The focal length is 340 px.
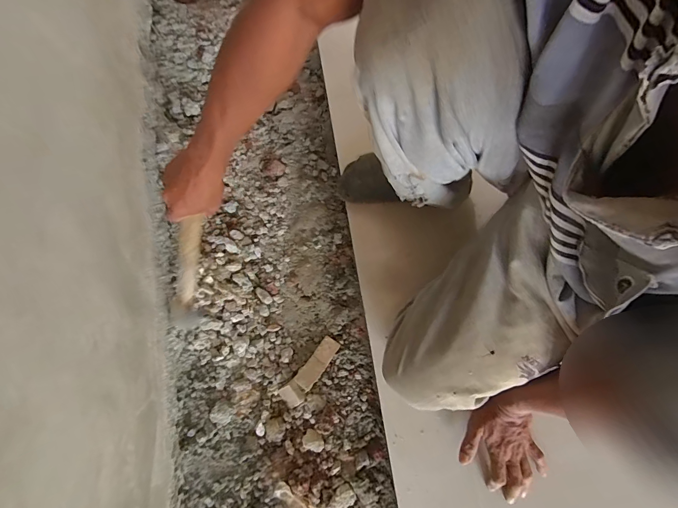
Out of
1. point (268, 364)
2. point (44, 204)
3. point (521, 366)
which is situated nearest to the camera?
point (44, 204)

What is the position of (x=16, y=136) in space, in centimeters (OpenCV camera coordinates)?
(-32.1, -11.7, 33.9)

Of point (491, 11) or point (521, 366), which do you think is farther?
point (521, 366)

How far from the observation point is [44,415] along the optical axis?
0.32m

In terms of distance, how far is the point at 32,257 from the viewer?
0.34 metres

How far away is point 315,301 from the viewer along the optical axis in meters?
0.65

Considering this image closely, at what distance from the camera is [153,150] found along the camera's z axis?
0.63 metres

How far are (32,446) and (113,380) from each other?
0.12 m

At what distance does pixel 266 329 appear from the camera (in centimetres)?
63.8

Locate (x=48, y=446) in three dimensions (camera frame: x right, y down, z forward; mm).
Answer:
(-272, 180, 319)

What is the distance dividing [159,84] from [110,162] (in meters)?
0.30

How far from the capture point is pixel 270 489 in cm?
56.6

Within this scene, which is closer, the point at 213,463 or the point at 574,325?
the point at 574,325

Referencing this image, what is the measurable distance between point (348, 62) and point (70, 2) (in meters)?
0.43

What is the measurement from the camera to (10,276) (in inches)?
12.18

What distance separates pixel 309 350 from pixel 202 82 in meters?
0.61

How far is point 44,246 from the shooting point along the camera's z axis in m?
0.35

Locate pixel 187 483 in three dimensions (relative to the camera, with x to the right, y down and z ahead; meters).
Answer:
(-0.248, 0.376, 0.557)

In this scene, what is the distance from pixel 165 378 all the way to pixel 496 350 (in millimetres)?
491

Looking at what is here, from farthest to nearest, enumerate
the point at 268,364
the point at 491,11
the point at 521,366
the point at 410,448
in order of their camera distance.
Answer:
1. the point at 268,364
2. the point at 410,448
3. the point at 521,366
4. the point at 491,11

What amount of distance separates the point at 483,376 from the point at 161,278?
1.729ft

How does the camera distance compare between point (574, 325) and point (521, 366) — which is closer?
point (574, 325)

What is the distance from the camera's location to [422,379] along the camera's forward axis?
1.494 feet
